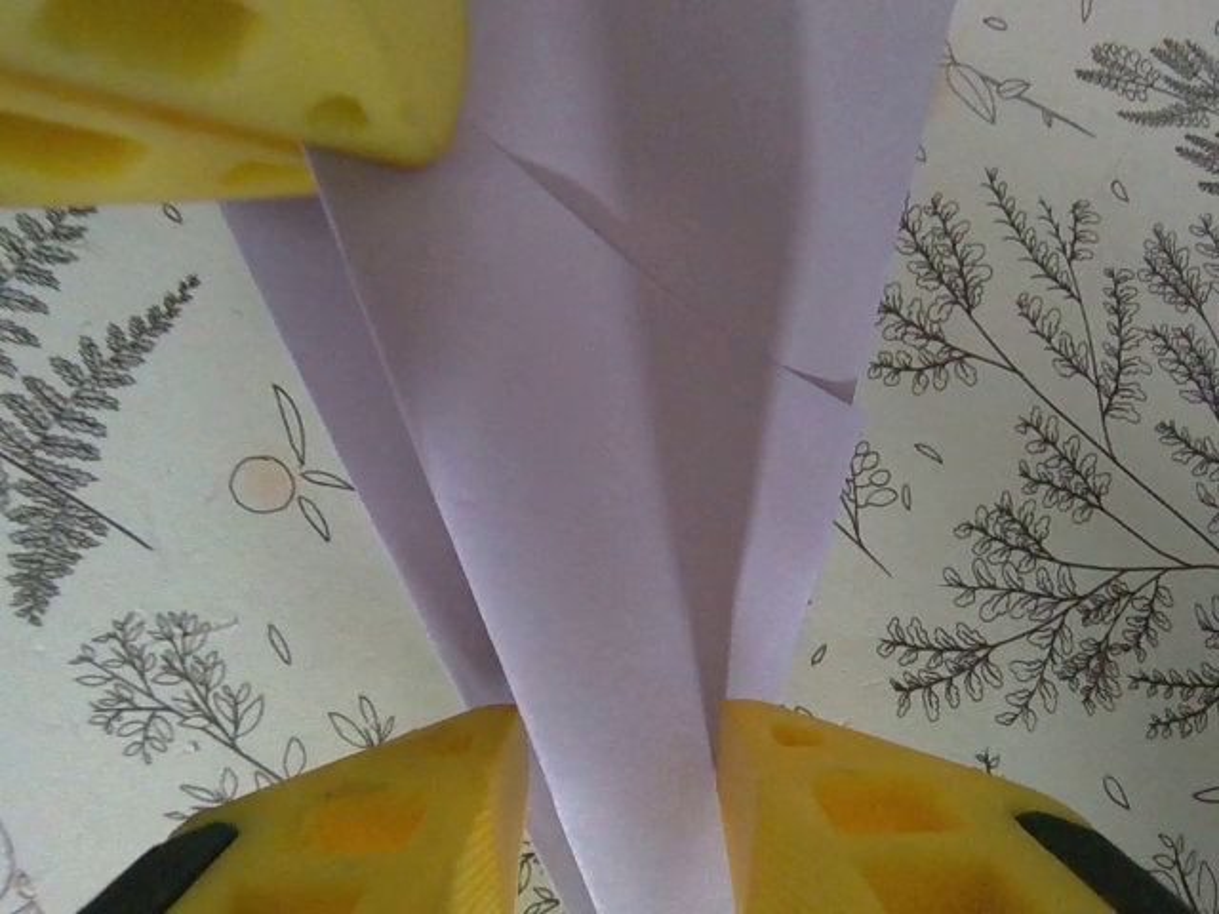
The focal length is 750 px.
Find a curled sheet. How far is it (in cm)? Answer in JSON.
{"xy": [595, 322], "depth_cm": 9.6}
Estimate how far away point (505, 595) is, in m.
0.091
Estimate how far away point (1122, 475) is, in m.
0.120
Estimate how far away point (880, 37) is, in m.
0.119
